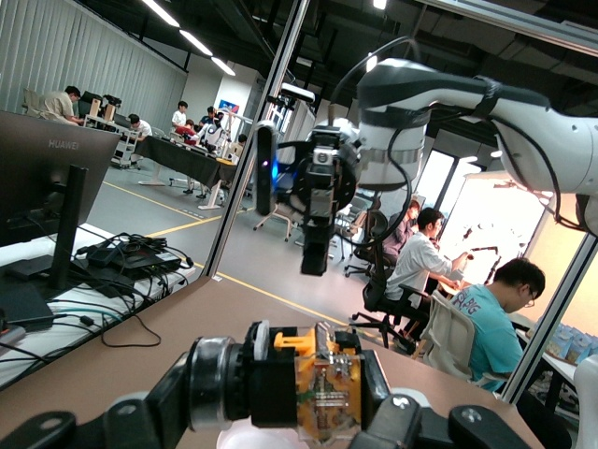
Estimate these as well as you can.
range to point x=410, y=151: 49.9 centimeters
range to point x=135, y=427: 10.1 centimeters
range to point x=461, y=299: 206.1 centimeters
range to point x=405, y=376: 121.7 centimeters
